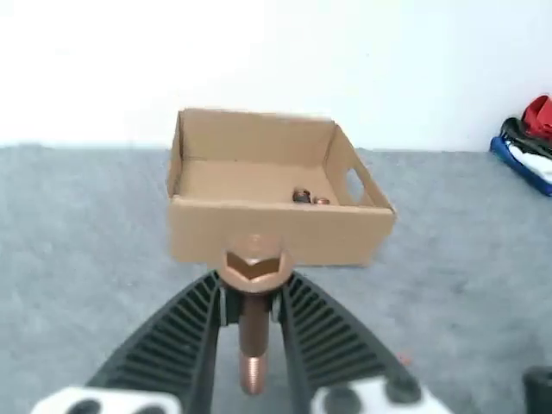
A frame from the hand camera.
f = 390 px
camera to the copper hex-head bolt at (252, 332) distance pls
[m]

0.127

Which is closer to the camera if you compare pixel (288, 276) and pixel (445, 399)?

pixel (288, 276)

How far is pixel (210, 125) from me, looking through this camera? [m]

0.431

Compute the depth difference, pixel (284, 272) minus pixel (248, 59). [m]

-0.361

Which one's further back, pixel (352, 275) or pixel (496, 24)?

pixel (496, 24)

